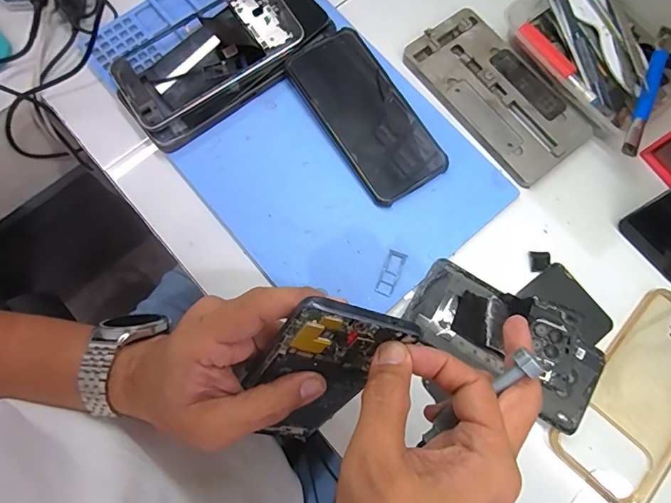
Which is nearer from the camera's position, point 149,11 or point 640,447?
point 640,447

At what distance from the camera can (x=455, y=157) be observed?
15.11 inches

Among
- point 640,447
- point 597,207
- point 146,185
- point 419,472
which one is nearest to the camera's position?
point 419,472

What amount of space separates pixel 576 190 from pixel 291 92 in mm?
283

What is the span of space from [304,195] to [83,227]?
3.482 ft

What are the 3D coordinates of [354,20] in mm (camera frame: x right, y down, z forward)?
(20, -240, 436)

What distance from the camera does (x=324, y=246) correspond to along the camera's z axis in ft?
1.20

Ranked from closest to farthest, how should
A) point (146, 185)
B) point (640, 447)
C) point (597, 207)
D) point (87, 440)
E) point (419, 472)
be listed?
point (419, 472) < point (87, 440) < point (640, 447) < point (597, 207) < point (146, 185)

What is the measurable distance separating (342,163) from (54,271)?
1.11 metres

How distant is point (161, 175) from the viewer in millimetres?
952

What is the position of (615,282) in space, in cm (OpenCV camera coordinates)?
(24.6, 2.7, 36.3)

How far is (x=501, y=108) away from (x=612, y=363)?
0.25m

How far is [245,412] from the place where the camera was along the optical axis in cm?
23.8

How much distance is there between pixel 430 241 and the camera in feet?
1.20

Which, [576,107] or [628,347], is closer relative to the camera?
[628,347]

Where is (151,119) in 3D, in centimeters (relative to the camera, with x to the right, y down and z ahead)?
(-16.1, -11.7, 37.8)

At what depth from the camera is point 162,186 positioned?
0.96 meters

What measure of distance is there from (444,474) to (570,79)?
36.5 centimetres

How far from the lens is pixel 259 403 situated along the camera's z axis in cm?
24.0

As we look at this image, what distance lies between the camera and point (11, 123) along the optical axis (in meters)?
0.41

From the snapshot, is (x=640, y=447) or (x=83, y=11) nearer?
(x=640, y=447)

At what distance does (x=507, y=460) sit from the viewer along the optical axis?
0.19m

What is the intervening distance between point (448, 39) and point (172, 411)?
401 millimetres
